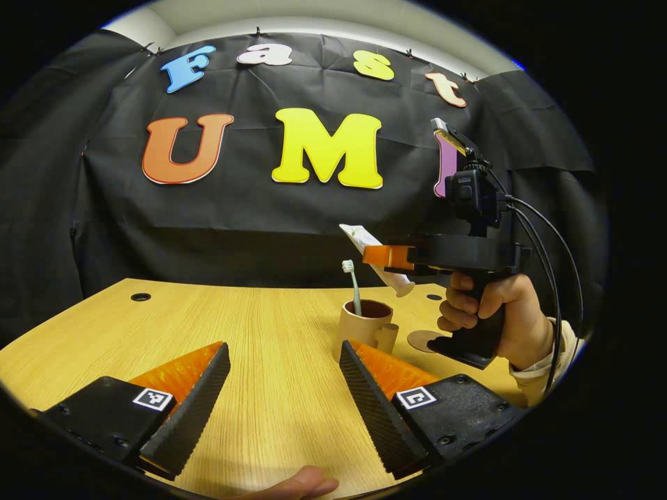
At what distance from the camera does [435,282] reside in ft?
2.644

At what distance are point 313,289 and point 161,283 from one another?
441 mm

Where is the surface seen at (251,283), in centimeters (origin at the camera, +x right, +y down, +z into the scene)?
(-24.0, 11.4, 60.8)

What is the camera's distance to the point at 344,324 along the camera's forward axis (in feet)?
0.920

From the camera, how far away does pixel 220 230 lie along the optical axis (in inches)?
21.59

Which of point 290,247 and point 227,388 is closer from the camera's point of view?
point 227,388

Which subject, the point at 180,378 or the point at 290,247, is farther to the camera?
the point at 290,247

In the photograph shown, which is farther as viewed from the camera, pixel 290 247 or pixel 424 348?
pixel 290 247

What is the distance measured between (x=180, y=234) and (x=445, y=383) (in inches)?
26.13

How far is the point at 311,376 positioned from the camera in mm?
242

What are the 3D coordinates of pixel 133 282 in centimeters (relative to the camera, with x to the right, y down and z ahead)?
(-55.3, 10.8, 41.9)

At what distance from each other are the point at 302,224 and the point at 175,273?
42.1 centimetres

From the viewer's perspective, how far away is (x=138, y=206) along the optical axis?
0.441 m

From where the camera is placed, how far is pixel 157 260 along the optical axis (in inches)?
19.58

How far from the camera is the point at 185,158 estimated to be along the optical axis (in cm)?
48.7

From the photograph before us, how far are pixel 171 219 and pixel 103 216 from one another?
0.866 feet

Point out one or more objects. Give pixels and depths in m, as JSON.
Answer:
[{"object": "toothbrush", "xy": [356, 301], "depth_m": 0.305}, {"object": "coaster", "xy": [423, 340], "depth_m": 0.356}, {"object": "tabletop", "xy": [262, 334], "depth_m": 0.333}]

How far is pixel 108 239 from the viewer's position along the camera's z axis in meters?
0.410
